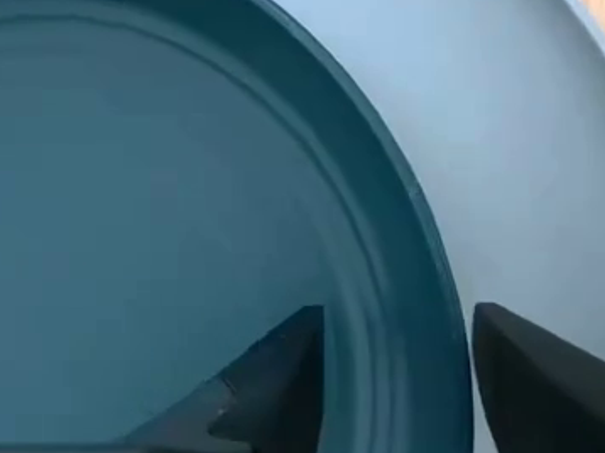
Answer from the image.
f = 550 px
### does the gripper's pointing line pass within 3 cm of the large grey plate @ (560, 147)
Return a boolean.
False

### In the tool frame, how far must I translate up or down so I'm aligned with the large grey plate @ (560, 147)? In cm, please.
up by 3.0

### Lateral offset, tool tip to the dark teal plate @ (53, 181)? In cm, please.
left by 8.5

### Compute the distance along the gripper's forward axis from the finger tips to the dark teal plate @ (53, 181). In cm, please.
4.0

